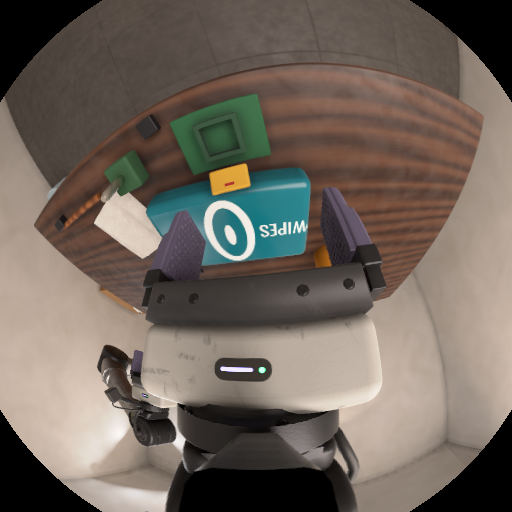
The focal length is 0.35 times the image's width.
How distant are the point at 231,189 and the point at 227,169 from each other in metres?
0.030

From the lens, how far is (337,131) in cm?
21.5

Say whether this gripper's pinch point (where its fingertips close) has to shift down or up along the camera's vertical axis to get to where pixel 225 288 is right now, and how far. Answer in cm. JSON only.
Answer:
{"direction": "down", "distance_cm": 4.1}

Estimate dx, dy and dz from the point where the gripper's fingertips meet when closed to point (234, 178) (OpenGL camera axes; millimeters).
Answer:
(-29, 76, -98)

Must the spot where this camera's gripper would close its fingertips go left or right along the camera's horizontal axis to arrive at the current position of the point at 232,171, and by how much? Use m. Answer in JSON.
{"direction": "left", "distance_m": 0.033}

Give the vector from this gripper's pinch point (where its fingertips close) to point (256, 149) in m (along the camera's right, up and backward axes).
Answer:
(0.000, 0.130, -0.107)

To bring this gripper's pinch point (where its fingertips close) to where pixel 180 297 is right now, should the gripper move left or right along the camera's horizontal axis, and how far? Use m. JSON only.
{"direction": "left", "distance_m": 0.033}

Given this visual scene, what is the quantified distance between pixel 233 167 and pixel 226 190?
0.112ft

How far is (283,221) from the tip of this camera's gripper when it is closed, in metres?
0.172

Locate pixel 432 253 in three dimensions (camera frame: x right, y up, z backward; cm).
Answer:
(182.7, 2.6, -122.2)

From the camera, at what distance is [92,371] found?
36.19 inches

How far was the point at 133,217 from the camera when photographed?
12.75 inches

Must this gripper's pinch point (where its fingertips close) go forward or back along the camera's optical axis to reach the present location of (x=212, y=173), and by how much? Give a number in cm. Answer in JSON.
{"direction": "forward", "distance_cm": 10.1}

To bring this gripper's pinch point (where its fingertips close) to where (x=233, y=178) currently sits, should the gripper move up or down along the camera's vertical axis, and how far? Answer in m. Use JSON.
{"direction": "up", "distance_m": 0.076}

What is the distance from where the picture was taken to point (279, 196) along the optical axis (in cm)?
25.2

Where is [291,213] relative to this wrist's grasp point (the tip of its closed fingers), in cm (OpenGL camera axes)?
(5.6, 3.9, -15.0)

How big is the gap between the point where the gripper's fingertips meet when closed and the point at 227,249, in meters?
0.223

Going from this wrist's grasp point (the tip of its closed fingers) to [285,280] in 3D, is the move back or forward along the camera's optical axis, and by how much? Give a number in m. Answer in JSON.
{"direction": "back", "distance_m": 0.062}

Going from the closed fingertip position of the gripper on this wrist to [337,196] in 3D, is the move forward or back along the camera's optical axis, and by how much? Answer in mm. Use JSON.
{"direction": "back", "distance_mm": 31}

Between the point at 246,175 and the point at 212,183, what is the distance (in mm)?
49
